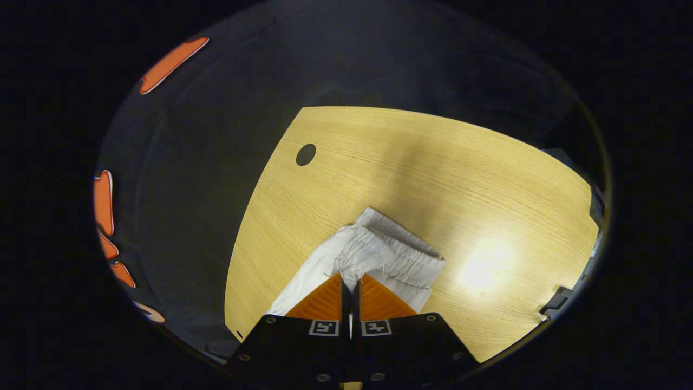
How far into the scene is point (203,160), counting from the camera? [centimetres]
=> 31.4 cm.
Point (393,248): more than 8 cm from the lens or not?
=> Yes.
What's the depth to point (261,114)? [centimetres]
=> 37.1 cm.
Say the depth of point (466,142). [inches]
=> 7.9 in.
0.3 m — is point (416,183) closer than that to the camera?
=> Yes.
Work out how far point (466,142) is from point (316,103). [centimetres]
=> 43.1 cm.
